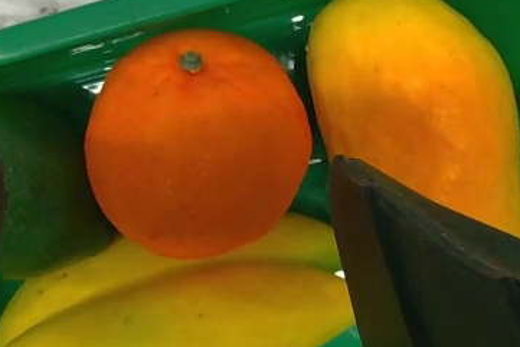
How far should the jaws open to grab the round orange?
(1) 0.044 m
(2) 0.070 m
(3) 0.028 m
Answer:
2
